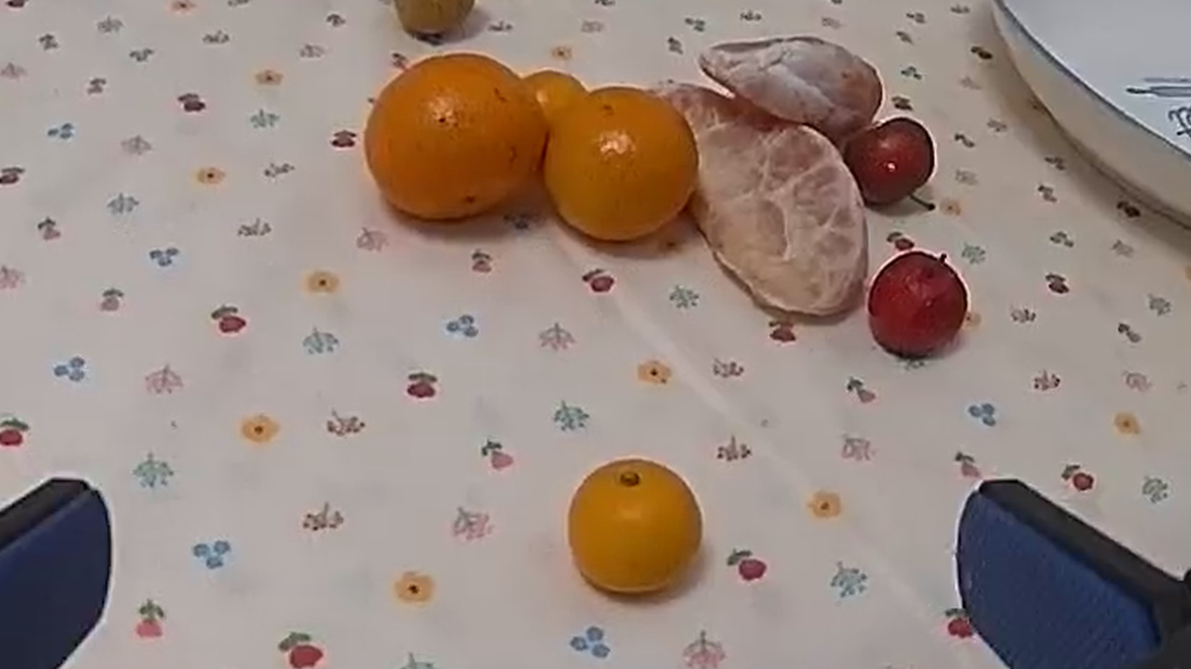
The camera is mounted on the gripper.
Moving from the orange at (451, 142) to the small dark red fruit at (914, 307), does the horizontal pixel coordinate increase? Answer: yes
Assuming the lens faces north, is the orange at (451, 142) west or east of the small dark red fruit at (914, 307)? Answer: west
